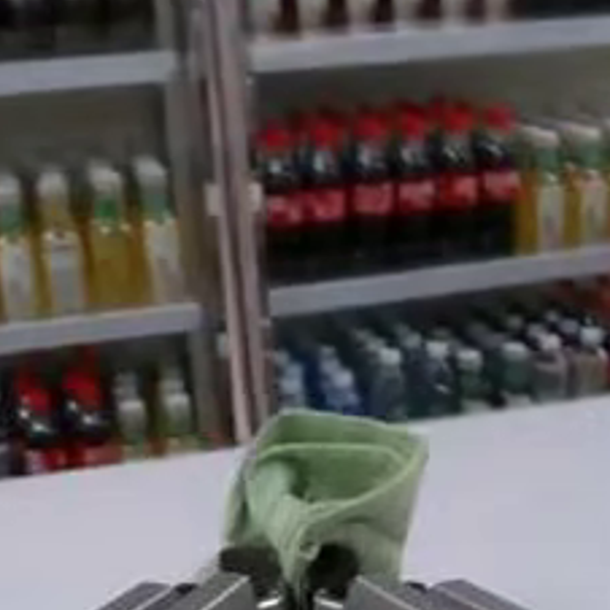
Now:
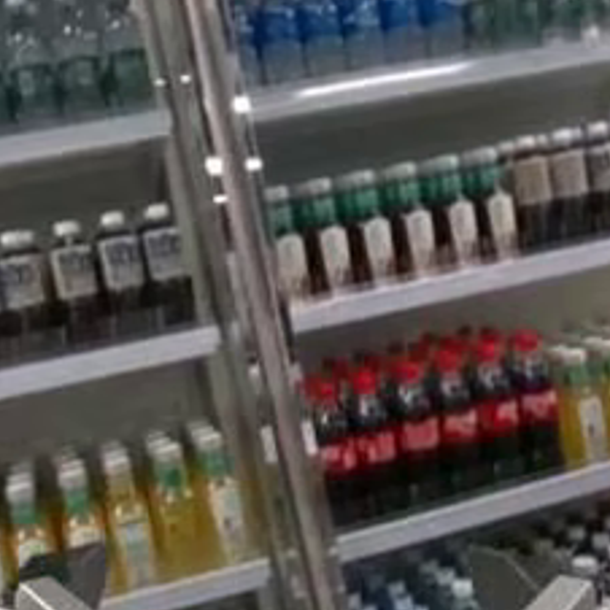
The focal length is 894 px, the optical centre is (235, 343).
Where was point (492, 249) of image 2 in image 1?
[482, 10]
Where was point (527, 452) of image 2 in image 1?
[478, 232]
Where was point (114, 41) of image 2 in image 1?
out of view
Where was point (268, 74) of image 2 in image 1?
out of view
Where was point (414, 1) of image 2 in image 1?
out of view
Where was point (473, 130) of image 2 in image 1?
out of view
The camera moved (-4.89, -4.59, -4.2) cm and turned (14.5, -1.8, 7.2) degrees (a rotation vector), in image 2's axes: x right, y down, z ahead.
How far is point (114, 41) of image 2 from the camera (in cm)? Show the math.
Match in image 1: out of view, so can't triangulate
Estimated depth: about 136.4 cm
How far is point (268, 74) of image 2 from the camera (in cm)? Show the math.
Match in image 1: out of view, so can't triangulate
Estimated depth: about 145.4 cm
